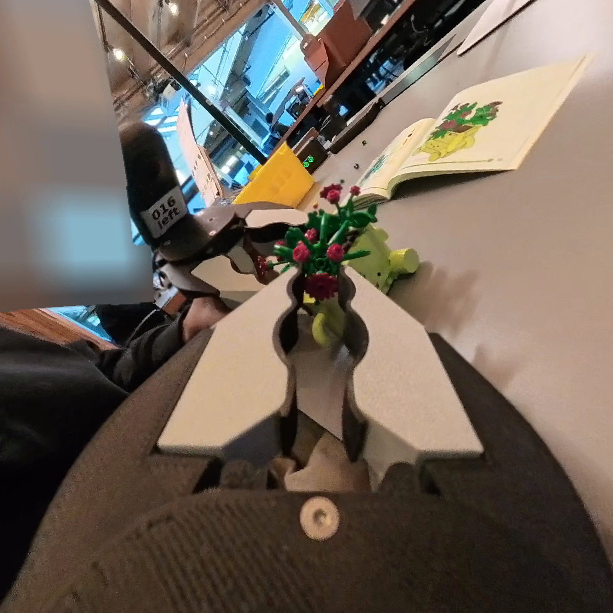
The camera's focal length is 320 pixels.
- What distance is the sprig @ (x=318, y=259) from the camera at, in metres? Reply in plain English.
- The estimated depth of the sprig @ (x=318, y=259) from the camera is 0.148 m.
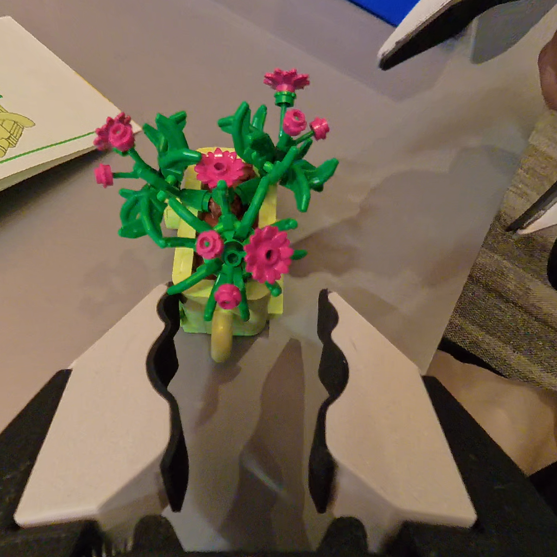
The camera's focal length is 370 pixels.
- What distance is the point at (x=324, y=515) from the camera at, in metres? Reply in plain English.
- The estimated depth of the point at (x=324, y=515) from the camera is 0.140 m.
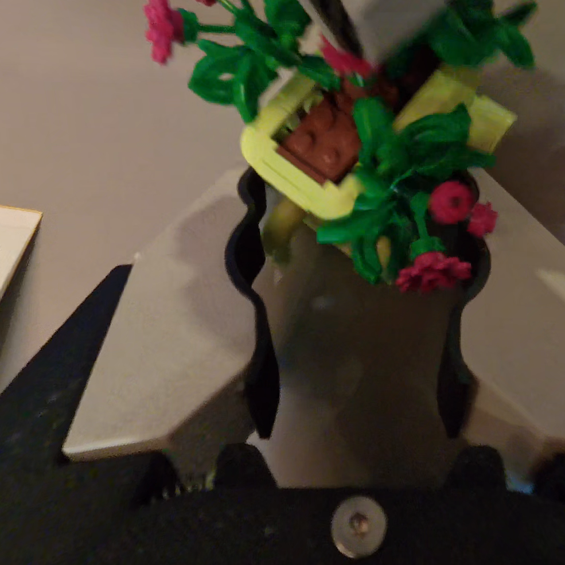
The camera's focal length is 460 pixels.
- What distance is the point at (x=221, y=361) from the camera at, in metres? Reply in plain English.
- The estimated depth of the point at (x=221, y=361) from the camera is 0.079 m.
